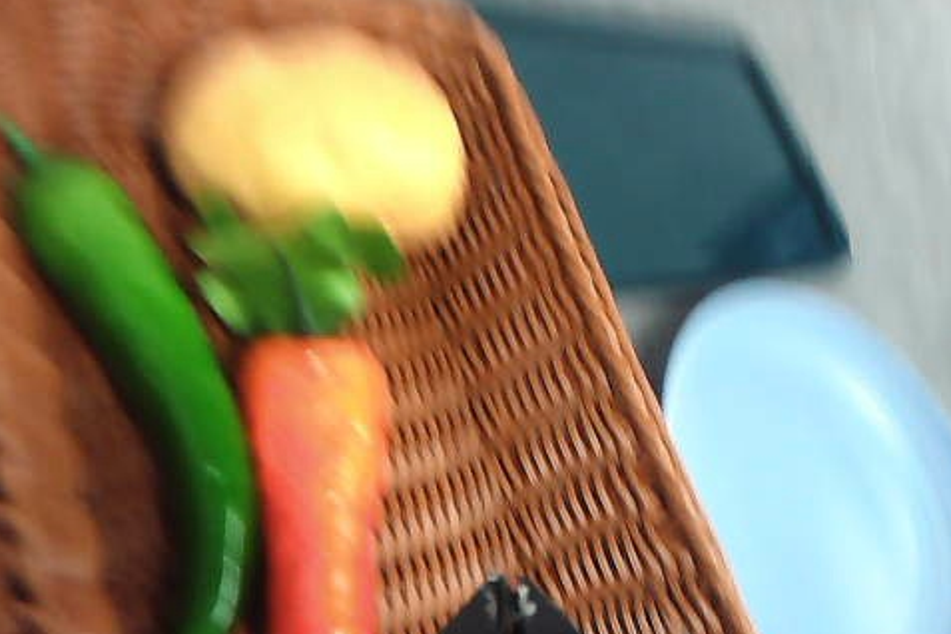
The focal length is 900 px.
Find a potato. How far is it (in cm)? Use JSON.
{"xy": [319, 130], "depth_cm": 26.3}
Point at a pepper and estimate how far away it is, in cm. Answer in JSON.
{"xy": [158, 405], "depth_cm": 24.1}
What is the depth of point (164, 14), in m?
0.273
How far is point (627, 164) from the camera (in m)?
0.436
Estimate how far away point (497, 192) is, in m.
0.321
